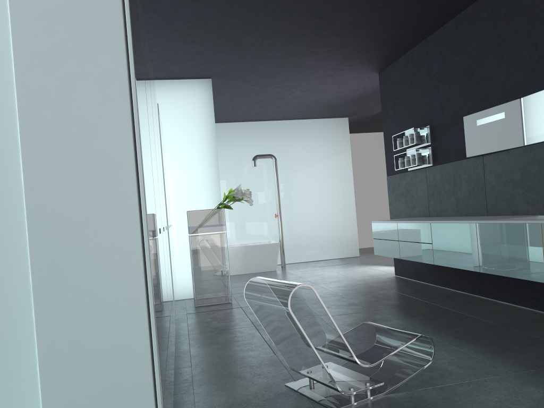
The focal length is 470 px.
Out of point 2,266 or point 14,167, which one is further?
point 14,167

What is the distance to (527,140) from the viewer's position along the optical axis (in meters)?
5.20

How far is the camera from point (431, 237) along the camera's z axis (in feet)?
19.7

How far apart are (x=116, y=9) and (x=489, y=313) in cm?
513

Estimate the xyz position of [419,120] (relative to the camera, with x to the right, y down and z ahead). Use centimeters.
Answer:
(235, -149, 749)

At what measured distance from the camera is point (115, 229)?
165 cm

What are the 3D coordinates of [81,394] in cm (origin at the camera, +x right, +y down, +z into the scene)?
(-66, 62, 162)

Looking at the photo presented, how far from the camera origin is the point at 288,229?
12353 millimetres

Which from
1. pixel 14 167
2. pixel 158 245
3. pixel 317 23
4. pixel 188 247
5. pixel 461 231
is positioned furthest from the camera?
pixel 188 247

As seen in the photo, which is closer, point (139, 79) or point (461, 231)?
point (139, 79)

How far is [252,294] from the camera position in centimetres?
339

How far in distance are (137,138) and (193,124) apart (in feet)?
21.8

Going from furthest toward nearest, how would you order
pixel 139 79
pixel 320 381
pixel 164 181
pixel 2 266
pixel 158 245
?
pixel 164 181 > pixel 320 381 > pixel 158 245 > pixel 139 79 > pixel 2 266

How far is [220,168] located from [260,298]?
29.6ft

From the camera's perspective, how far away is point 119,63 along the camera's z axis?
1663 millimetres

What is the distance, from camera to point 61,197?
1619mm

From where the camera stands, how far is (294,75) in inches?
334

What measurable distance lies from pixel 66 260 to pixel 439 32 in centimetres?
661

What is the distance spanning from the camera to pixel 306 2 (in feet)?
18.2

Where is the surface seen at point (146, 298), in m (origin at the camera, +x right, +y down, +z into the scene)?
(-0.45, 0.30, 1.67)

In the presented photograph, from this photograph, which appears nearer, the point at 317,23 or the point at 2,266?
the point at 2,266

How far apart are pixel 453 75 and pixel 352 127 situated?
8.03 metres

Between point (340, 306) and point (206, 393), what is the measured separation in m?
3.19
